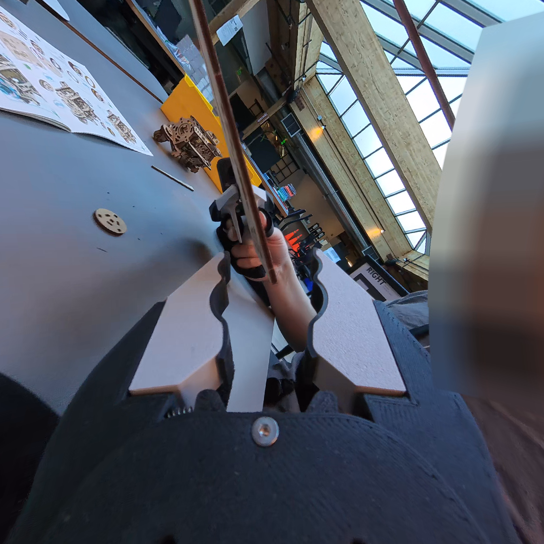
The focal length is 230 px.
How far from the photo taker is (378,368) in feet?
0.219

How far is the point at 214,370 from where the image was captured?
71 mm

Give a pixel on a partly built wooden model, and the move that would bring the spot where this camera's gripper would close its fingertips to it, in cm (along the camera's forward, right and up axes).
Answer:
[188,142], offset (26.1, -15.1, 22.0)

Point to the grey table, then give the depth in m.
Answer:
(59, 279), 0.135 m

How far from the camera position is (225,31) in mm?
3652

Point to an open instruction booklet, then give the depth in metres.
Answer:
[53, 85], 0.228 metres

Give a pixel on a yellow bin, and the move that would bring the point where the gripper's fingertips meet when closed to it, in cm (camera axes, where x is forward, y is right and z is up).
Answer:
(188, 103), offset (40.8, -20.4, 40.0)

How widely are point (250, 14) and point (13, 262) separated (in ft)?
24.121

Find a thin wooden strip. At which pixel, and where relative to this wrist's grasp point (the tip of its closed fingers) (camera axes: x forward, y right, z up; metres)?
[172, 178], offset (0.224, -0.164, 0.141)

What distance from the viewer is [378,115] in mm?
3891

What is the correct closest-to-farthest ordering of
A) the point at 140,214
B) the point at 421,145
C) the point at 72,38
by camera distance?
the point at 140,214
the point at 72,38
the point at 421,145

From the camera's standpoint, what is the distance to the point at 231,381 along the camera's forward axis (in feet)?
0.689

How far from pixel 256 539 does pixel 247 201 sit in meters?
0.116

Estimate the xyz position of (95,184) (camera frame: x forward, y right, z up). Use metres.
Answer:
(0.210, -0.163, 0.081)

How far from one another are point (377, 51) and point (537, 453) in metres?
5.269

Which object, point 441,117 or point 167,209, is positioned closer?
point 167,209

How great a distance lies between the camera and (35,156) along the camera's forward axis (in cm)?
17.0

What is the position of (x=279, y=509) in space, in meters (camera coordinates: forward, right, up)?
(0.040, 0.001, -0.042)

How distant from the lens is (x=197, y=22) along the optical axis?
0.337 feet

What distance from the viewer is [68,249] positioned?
0.151 meters

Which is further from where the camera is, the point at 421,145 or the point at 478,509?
the point at 421,145

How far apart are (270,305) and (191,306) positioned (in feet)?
1.159

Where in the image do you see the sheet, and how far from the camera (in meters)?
(223, 97), 0.106 meters
